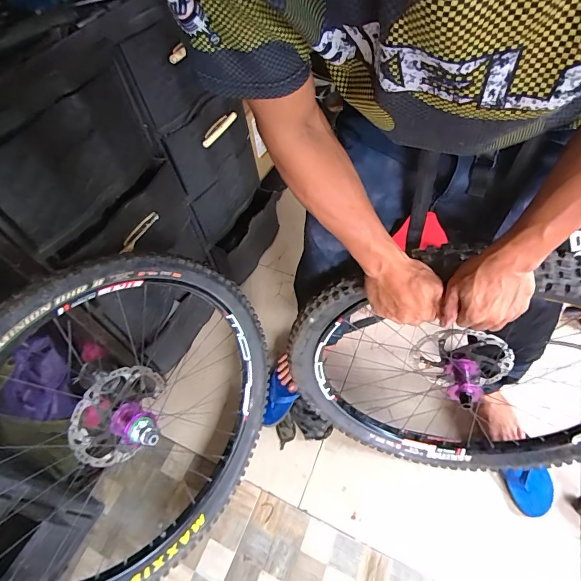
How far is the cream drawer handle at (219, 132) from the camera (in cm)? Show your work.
Edge pixels: (235, 112), (202, 146)
Real size ~ 12.4 cm
Apparent size = sqrt((235 - 202)**2 + (146 - 112)**2) = 47 px
Focal length ~ 380 px
Depth = focal length * real size / apparent size = 380 * 12.4 / 47 = 100.3 cm
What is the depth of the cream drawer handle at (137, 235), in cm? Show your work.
Edge pixels: (156, 212), (121, 253)
Real size ~ 11.1 cm
Apparent size = sqrt((156 - 121)**2 + (253 - 212)**2) = 54 px
Depth = focal length * real size / apparent size = 380 * 11.1 / 54 = 78.1 cm
